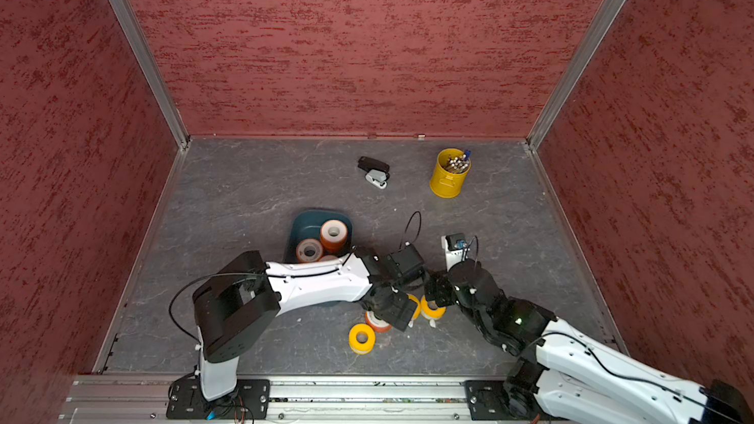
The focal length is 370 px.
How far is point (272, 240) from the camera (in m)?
0.99
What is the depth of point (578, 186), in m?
1.06
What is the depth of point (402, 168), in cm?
115.1
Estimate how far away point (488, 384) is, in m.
0.77
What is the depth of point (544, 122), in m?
1.20
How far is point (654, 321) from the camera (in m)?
0.80
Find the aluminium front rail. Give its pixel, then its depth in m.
(104, 401), 0.768 m
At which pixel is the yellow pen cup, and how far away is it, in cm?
(452, 165), 94.4 cm
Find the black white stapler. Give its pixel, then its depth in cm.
(377, 175), 109.3 cm
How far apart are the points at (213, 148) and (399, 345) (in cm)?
81.3
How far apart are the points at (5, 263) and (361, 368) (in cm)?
68.6
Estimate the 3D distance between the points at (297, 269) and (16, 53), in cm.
61.3
